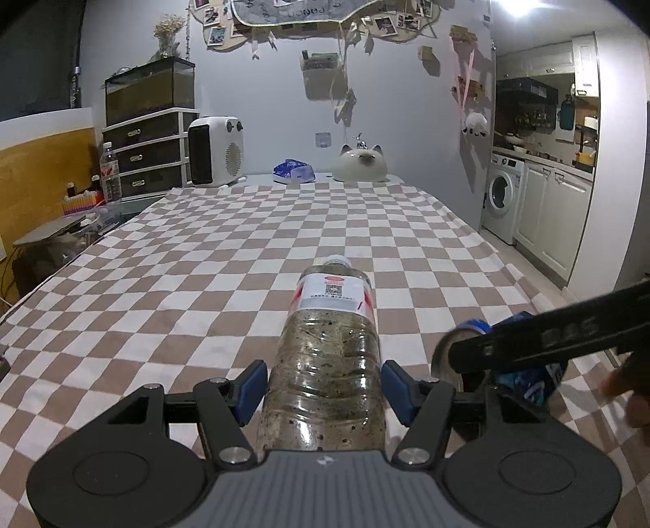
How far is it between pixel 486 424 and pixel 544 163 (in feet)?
8.713

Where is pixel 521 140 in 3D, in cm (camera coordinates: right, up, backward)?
(200.0, 159.1, -229.0)

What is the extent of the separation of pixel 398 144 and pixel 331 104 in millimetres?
290

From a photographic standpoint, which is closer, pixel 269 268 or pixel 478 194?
pixel 269 268

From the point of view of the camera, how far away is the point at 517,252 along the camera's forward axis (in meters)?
2.376

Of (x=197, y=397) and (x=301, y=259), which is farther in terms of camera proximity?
(x=301, y=259)

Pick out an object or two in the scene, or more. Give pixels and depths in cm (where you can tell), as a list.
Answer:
- cat-shaped dish (360, 165): 85.6 cm
- clear plastic bottle (329, 358)
- blue packet (293, 172): 84.5 cm
- checkered table (203, 276): 35.5 cm
- can (524, 366)
- white heater (215, 152): 76.1 cm

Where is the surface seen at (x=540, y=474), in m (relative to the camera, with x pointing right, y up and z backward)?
(0.046, -0.038, -0.044)

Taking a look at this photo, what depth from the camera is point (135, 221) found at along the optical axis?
56.2 centimetres

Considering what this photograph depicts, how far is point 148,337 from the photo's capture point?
252 mm

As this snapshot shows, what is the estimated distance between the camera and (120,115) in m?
0.740

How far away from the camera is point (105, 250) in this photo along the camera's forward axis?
43.9 centimetres

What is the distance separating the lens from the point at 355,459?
0.199 ft

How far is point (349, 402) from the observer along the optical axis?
0.112m

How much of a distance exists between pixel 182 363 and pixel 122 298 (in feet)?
0.545

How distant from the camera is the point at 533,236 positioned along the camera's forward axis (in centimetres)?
210.8

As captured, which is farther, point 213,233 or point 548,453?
point 213,233
